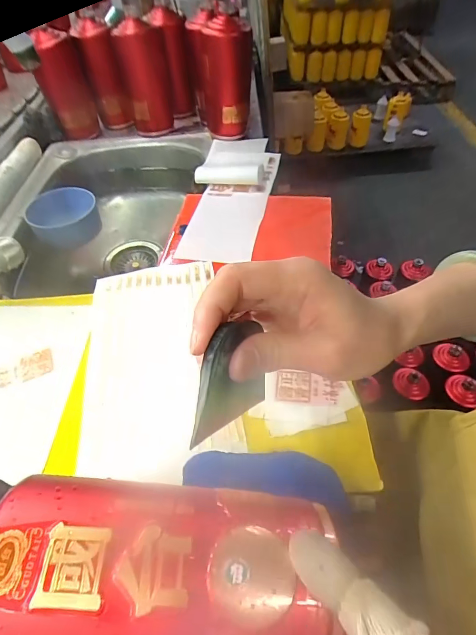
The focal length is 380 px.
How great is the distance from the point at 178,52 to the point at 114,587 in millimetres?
846

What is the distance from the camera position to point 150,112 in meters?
0.720

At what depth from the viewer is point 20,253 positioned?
1.569 feet

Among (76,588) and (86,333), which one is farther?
(86,333)

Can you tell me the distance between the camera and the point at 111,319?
0.434 meters

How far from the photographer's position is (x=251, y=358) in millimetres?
194

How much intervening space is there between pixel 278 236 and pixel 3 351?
0.363m

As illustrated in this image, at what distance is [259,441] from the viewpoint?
319 mm

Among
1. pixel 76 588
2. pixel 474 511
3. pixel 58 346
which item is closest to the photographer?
pixel 76 588

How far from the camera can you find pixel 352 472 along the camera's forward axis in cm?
29.6

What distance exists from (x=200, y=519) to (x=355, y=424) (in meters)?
0.177

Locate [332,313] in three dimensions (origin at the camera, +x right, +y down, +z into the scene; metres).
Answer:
(0.052, -0.002, 0.207)

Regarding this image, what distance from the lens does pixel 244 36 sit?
2.021ft

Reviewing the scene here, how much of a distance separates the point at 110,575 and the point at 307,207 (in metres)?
0.501

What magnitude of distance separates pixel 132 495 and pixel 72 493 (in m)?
0.029

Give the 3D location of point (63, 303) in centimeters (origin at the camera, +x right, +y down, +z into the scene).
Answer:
(-20.5, -1.6, 44.5)

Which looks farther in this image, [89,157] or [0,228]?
[89,157]

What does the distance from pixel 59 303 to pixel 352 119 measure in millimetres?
2192

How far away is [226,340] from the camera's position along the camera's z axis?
0.616 feet

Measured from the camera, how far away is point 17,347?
0.408 m

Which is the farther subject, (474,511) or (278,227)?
(278,227)

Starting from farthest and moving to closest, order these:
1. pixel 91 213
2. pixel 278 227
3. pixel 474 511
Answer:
pixel 91 213 → pixel 278 227 → pixel 474 511

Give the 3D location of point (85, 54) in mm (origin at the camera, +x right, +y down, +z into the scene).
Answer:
(-275, -474, 684)
